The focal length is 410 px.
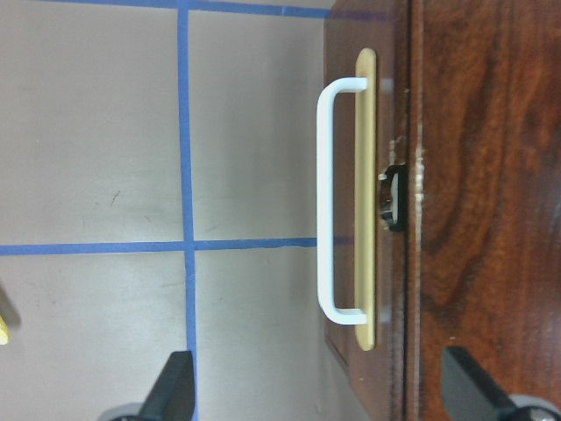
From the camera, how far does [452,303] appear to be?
23.9 centimetres

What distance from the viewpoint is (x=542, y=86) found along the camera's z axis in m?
0.235

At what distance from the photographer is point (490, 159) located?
0.234m

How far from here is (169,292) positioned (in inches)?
16.52

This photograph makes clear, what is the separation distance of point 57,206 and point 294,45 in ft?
0.933

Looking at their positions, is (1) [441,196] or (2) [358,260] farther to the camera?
(2) [358,260]

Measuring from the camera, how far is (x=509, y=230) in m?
0.240

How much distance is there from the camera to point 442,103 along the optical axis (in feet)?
0.741

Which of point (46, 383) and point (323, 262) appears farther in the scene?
point (46, 383)

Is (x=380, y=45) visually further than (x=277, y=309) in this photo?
No

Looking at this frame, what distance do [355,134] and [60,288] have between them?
0.321m

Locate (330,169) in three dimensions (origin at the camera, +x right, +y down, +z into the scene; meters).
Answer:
(0.032, -0.029, 0.273)

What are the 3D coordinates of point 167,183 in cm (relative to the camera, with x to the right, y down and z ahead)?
(-11.6, -2.9, 40.8)

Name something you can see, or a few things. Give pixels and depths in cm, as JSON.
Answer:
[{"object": "white loop handle", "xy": [327, 202], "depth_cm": 27.5}]

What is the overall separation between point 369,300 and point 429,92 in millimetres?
136

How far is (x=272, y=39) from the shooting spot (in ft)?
1.349

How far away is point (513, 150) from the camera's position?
0.235 m

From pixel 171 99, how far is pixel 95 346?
260 mm
